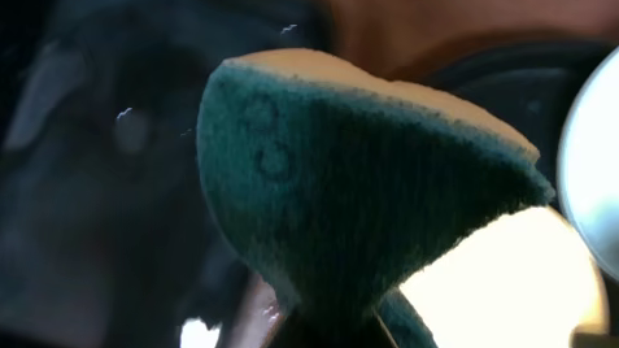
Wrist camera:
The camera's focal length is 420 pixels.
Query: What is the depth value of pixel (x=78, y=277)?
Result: Approximately 27.5 cm
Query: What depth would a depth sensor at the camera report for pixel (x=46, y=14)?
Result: Approximately 27.4 cm
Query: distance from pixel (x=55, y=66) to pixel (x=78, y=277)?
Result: Approximately 13.5 cm
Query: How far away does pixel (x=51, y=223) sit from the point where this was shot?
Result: Approximately 27.5 cm
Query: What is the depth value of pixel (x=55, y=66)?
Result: Approximately 27.8 cm
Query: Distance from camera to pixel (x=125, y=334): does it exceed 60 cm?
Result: Nope
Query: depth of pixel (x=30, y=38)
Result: Approximately 26.9 cm
